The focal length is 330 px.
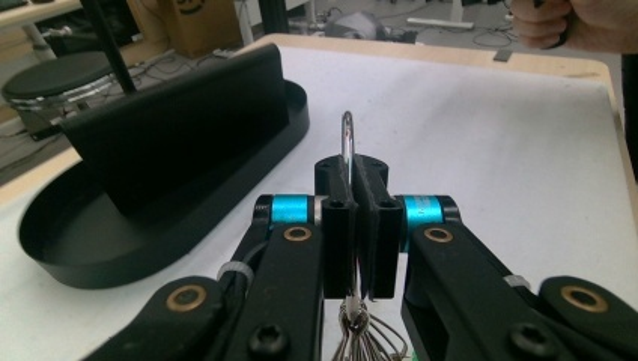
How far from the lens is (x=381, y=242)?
8.2 cm

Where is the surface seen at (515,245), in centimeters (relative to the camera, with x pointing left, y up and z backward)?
(-13.7, -4.6, -22.7)

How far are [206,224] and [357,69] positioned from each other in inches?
12.80

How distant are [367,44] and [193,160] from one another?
0.41 meters

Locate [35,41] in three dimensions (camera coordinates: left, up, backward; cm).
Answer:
(125.7, 61.7, -143.7)

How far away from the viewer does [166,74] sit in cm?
225.0

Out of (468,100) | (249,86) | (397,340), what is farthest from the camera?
(468,100)

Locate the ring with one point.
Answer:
(346,142)

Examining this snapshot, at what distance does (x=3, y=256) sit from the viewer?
267mm

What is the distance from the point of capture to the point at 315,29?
7.903ft

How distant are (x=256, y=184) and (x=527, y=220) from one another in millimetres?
222

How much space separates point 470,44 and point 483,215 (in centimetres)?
220.1

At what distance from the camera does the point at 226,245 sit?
0.825ft

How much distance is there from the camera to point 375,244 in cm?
8.3

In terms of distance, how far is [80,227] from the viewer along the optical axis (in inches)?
11.11

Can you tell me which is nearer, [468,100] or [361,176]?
[361,176]

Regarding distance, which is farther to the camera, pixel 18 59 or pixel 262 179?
pixel 18 59

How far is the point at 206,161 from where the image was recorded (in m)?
0.32
